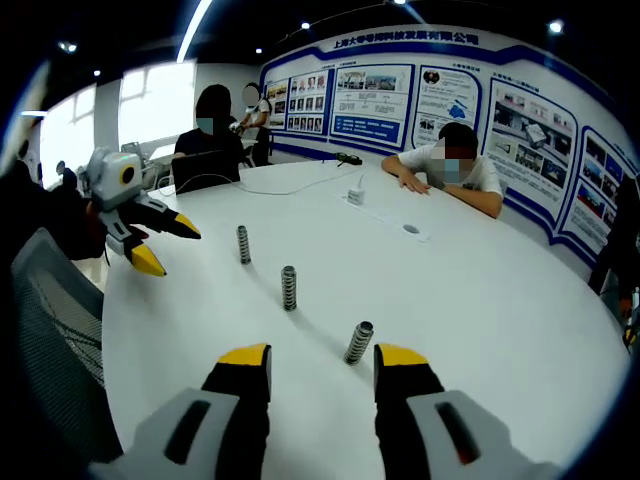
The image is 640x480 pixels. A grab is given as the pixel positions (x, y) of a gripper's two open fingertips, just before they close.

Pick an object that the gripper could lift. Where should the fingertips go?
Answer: [[280, 299], [297, 282]]

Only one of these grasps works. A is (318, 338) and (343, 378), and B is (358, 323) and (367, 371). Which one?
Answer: B

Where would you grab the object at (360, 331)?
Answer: [[342, 335], [374, 355]]

